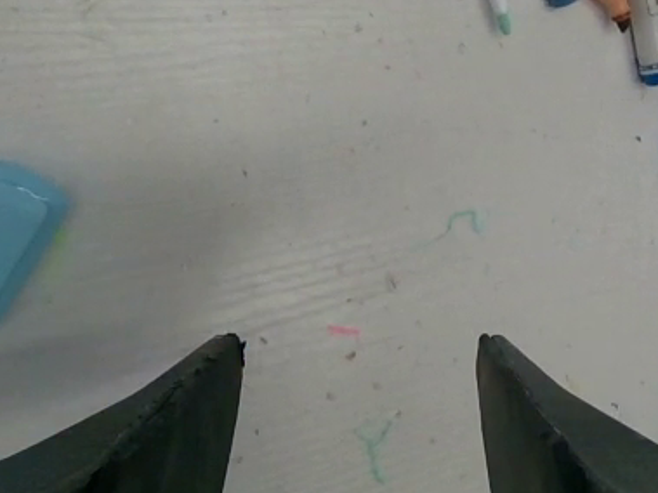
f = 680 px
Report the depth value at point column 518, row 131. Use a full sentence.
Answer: The distance from the camera to point column 518, row 131 is 254 millimetres.
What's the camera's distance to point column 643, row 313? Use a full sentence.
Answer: Point column 643, row 313 lies at roughly 298 millimetres from the camera.
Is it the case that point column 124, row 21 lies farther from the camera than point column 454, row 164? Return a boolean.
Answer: False
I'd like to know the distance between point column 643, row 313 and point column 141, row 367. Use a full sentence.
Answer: Going straight from point column 643, row 313 to point column 141, row 367 covers 219 millimetres.
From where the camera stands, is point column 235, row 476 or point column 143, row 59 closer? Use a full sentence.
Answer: Depth-wise, of point column 235, row 476 and point column 143, row 59, the nearer is point column 143, row 59.
